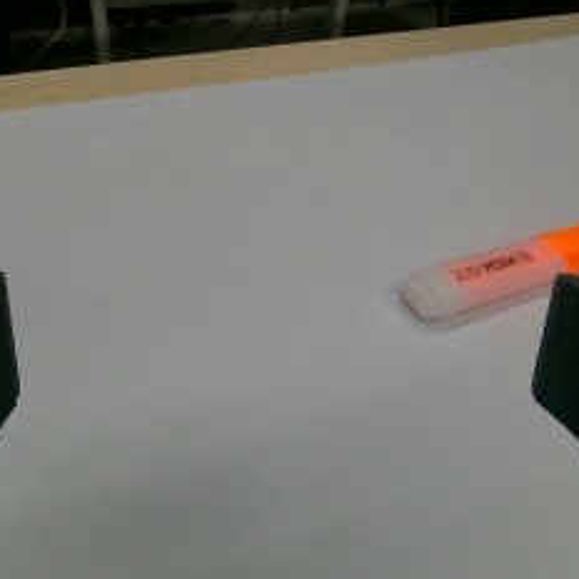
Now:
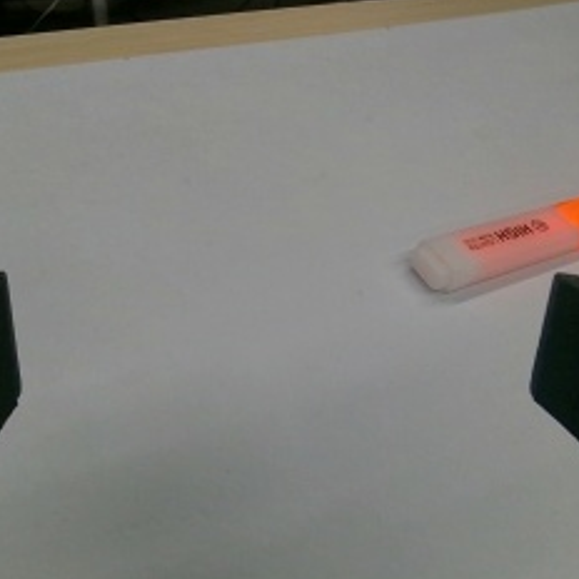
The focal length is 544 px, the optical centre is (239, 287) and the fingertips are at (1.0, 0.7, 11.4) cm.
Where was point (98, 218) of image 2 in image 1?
[103, 250]
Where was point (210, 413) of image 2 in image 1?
[208, 436]
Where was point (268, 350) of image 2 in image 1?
[264, 376]
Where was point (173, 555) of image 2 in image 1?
[171, 575]
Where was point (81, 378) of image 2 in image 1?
[84, 403]
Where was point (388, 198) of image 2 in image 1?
[380, 230]
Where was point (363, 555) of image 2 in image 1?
[357, 574]
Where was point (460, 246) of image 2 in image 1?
[449, 277]
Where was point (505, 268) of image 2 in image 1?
[492, 297]
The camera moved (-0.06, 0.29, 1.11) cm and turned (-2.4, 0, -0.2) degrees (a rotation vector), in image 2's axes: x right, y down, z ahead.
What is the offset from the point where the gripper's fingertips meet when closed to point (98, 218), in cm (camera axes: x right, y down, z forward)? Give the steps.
Same point in image 1: (103, 250)
Lens distortion: small, but there's too little parallax to triangulate reliably
Estimated depth ~ 25.0 cm
Right of the camera = (x - centre x) * depth / focal length = (98 - 239) * 25.0 / 544 = -6.5 cm
Down from the camera = (y - centre y) * depth / focal length = (218 - 287) * 25.0 / 544 = -3.2 cm
From the fingertips = (right, down, depth) - fingertips = (-6.5, -3.2, 25.0) - (1.0, 0.7, 11.4) = (-7.5, -3.9, 13.6) cm
Between the fingers? no
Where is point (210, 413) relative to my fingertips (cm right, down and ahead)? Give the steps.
Same point in image 1: (208, 436)
Lens distortion: small
Corrected for the turn = (208, 436) rotated by (2.4, 0, 0.2) degrees = (208, 412)
Parallax in x = 208 - 210 = -2 px, too small to triangulate
Estimated depth ~ 18.8 cm
Right of the camera = (x - centre x) * depth / focal length = (210 - 239) * 18.8 / 544 = -1.0 cm
Down from the camera = (y - centre y) * depth / focal length = (413 - 287) * 18.8 / 544 = 4.4 cm
From the fingertips = (right, down, depth) - fingertips = (-1.0, 4.4, 18.8) - (1.0, 0.7, 11.4) = (-2.0, 3.7, 7.4) cm
Between the fingers? no
